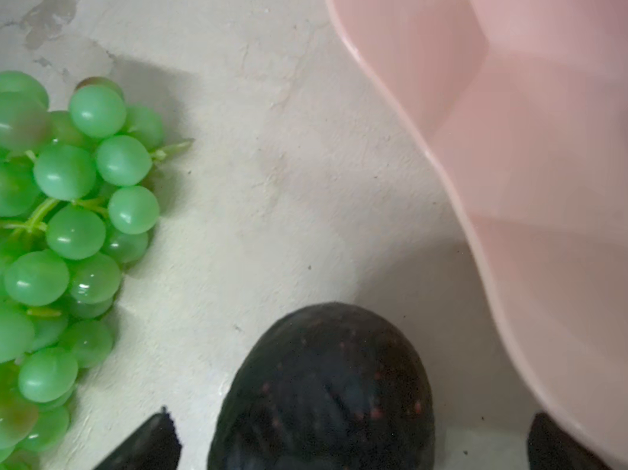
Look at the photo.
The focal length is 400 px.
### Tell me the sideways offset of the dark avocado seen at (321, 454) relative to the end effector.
0.6 centimeters to the left.

